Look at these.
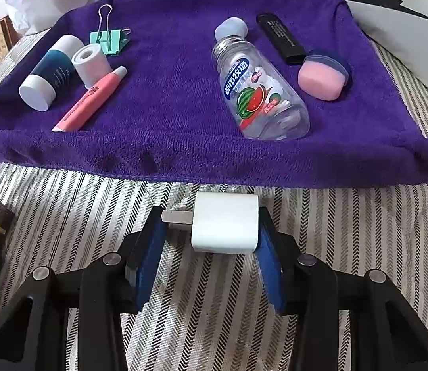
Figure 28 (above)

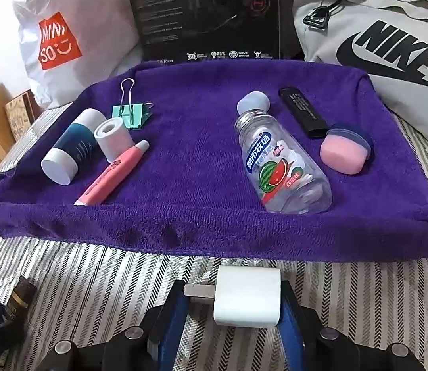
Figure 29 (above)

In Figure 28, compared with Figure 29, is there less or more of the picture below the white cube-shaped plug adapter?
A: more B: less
A: more
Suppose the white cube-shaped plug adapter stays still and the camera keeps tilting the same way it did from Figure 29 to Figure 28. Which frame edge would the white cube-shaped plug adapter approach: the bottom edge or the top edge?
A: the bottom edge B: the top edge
B: the top edge
